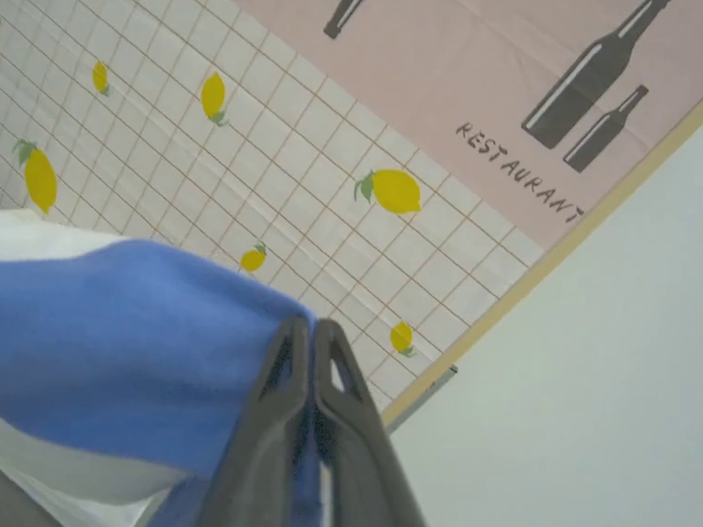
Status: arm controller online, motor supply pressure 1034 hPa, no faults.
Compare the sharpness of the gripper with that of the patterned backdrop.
The gripper looks blurrier than the patterned backdrop.
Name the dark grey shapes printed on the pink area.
Bottles
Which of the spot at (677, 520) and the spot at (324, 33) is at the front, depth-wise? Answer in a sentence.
Of the spot at (324, 33) and the spot at (677, 520), the one nearer the lens is the spot at (324, 33).
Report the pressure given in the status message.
The reported pressure is 1034 hPa.
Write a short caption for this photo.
Gripper holding blue and white fabric
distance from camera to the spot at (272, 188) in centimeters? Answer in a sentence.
Seen from the camera, the spot at (272, 188) lies at a depth of 61.5 centimeters.
